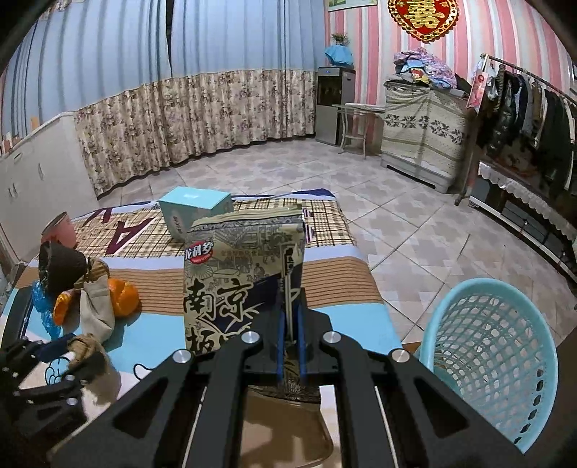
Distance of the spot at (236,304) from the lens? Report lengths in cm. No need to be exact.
About 12cm.

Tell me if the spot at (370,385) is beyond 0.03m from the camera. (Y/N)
Y

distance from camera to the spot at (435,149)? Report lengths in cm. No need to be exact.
It's roughly 145cm from the lens.

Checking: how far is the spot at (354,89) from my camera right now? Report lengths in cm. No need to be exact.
The spot at (354,89) sits about 223cm away.

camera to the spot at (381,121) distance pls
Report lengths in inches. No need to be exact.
It's 81in away.

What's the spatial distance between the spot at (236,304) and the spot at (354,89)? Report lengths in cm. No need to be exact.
About 292cm, straight-line.

